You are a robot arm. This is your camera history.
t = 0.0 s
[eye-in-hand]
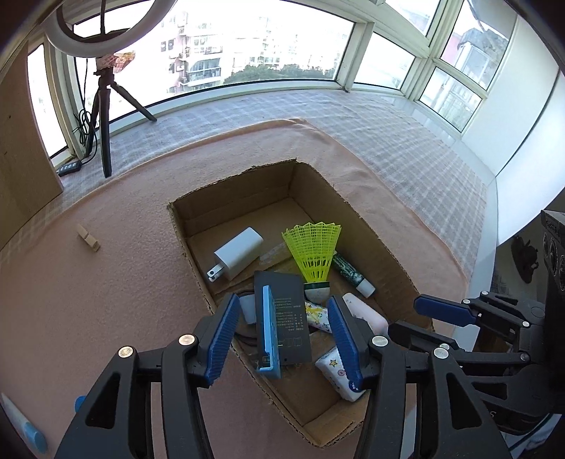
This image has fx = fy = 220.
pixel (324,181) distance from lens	0.235 metres.
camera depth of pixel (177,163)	0.310 metres.
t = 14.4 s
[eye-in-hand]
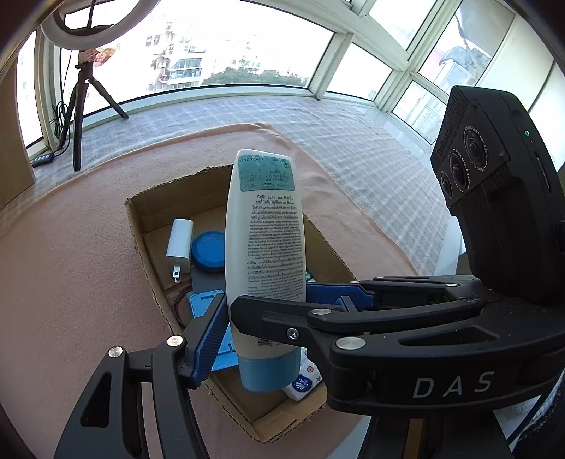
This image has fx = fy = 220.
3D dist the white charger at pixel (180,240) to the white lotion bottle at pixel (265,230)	0.114 metres.
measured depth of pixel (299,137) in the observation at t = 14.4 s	0.488 metres.
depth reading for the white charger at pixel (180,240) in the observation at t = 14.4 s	0.186 metres.
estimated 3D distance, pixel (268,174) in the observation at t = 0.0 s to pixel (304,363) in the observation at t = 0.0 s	0.202 metres.
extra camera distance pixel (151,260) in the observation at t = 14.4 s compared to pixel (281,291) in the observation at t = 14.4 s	0.087 metres.
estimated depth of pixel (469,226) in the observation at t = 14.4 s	0.072 metres.
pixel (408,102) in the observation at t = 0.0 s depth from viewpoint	0.933 metres.
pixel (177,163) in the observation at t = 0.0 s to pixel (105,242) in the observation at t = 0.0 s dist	0.170 metres.
